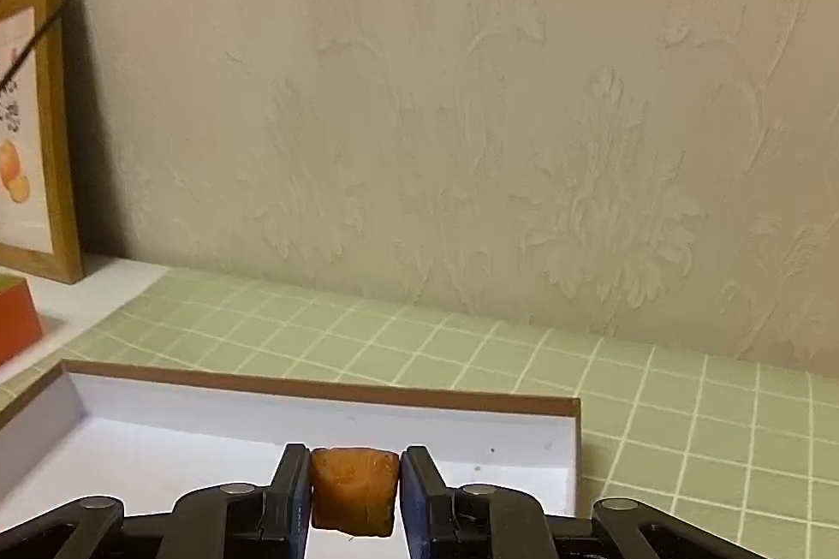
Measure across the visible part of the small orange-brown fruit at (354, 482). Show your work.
Physical size ≈ 1.8 cm
Endpoints: (354, 448), (354, 535)
Size in pixels = 535 - 448 = 87 px
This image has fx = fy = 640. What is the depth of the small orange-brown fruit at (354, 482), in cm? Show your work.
Distance = focal length · physical size / size in pixels = 640 · 1.8 / 87 = 13.2 cm
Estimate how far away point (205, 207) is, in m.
0.62
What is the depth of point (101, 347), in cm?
51.0
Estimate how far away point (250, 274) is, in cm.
63.0
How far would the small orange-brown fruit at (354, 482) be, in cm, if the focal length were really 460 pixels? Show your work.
Distance = focal length · physical size / size in pixels = 460 · 1.8 / 87 = 9.5 cm
